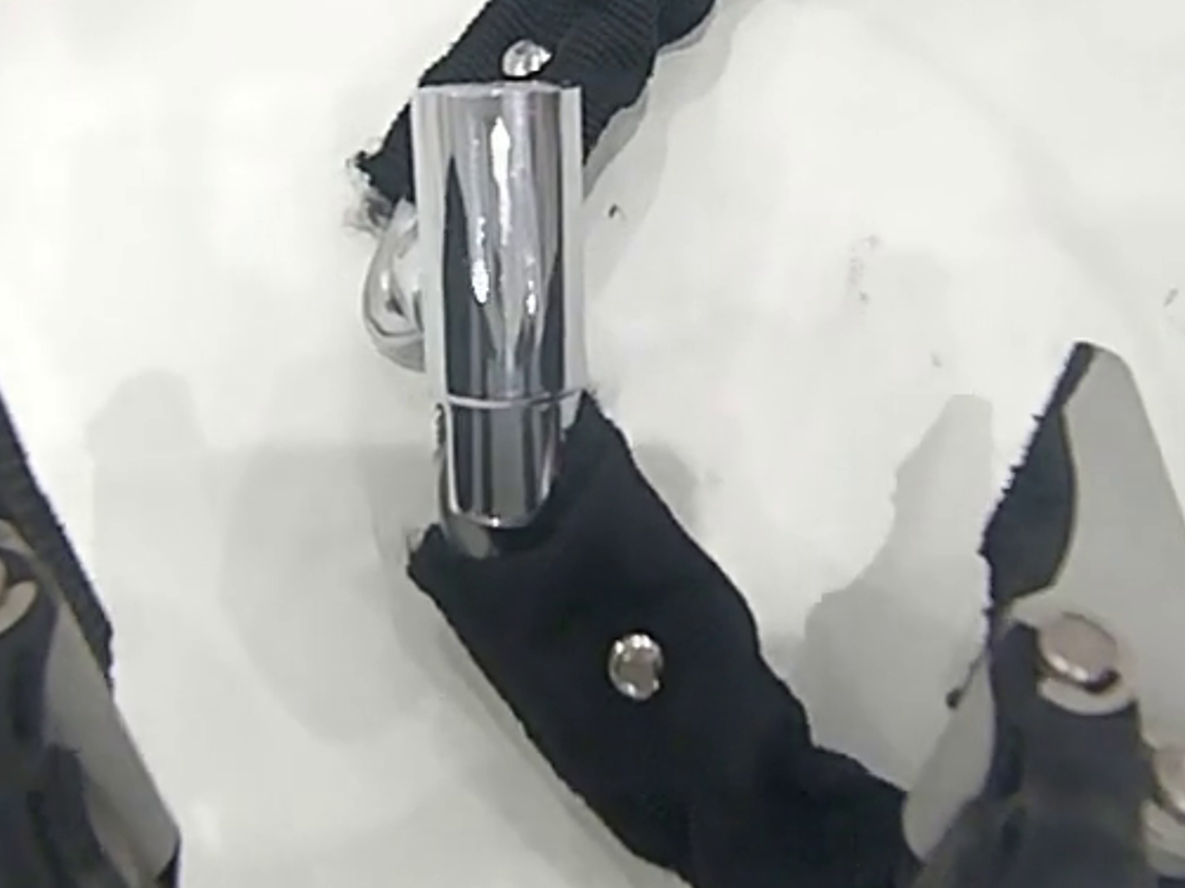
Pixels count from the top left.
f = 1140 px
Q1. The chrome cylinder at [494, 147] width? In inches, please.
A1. about 0.7 in

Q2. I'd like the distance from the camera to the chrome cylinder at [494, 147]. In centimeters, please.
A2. about 12.0 cm

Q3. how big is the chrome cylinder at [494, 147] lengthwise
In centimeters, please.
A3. about 4.7 cm

